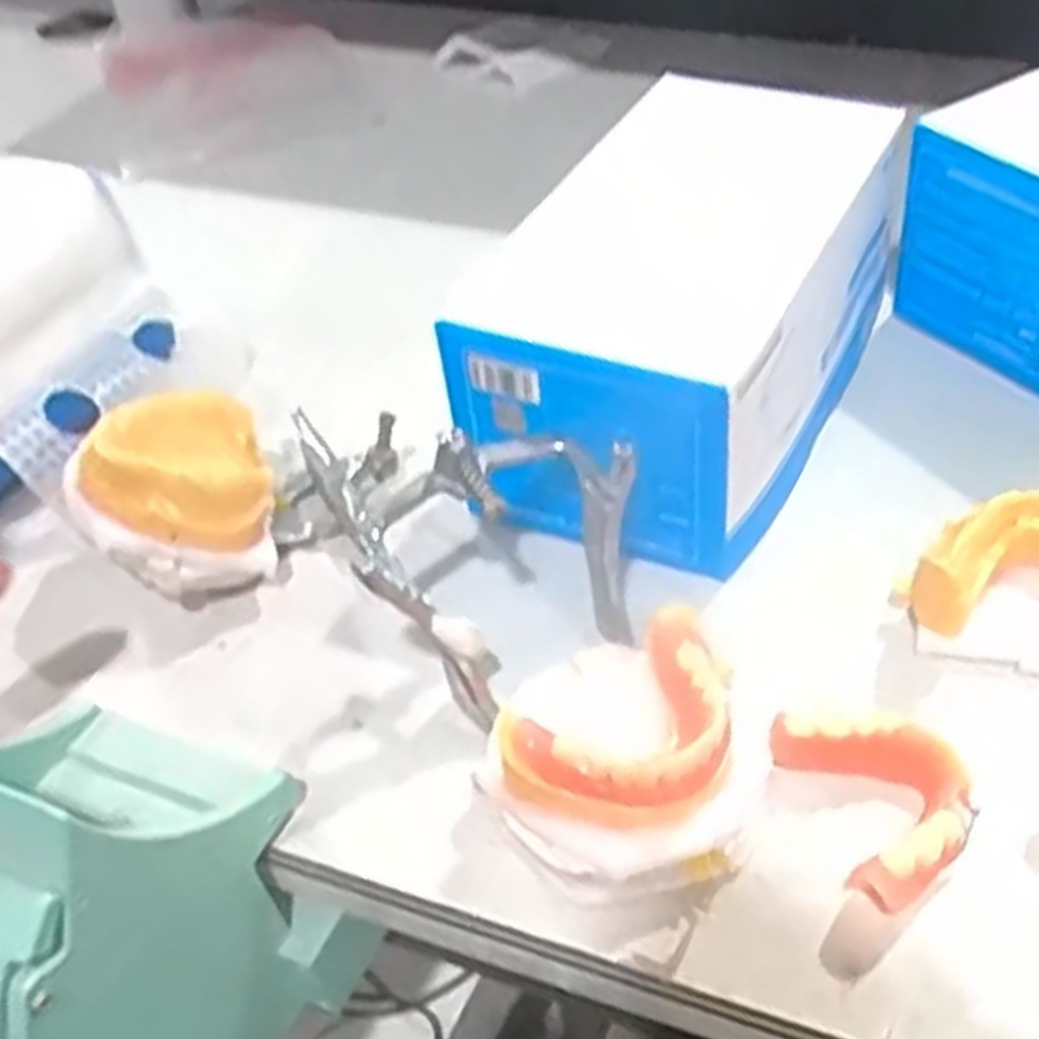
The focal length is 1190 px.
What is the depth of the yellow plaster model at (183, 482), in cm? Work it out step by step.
Edge pixels: (63, 493), (275, 493)
True size ≈ 7.1 cm
Size in pixels = 275 - 63 = 212 px
Depth = focal length * true size / size in pixels = 1190 * 7.1 / 212 = 39.9 cm
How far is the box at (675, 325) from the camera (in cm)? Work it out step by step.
Edge pixels: (910, 125), (626, 516)
True size ≈ 17.4 cm
Size in pixels = sqrt((910 - 626)^2 + (516 - 125)^2) = 483 px
Depth = focal length * true size / size in pixels = 1190 * 17.4 / 483 = 42.9 cm
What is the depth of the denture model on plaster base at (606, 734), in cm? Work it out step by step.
Edge pixels: (533, 857), (763, 702)
True size ≈ 7.7 cm
Size in pixels = sqrt((763 - 533)^2 + (857 - 702)^2) = 277 px
Depth = focal length * true size / size in pixels = 1190 * 7.7 / 277 = 33.1 cm
